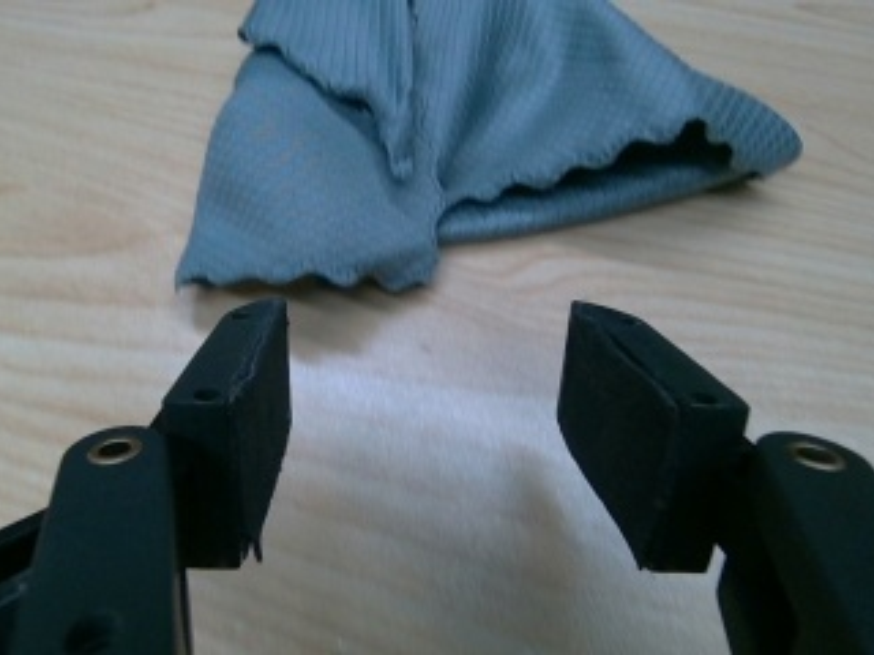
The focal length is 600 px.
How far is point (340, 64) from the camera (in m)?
0.15
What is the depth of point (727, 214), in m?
0.15
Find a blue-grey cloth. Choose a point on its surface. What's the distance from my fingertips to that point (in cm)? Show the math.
Where the fingertips would meet: at (425, 361), depth ≈ 11.2 cm
Blue-grey cloth: at (432, 121), depth ≈ 15.2 cm
Ahead = object depth − fingertip depth = 15.2 − 11.2 = 4.0 cm
Right of the fingertips ≈ 0.5 cm
Down from the fingertips ≈ -5.9 cm
Total distance = √(ahead² + right² + down²) = √(4.0² + 0.5² + (-5.9)²) = 7.1 cm
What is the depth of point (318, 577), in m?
0.11
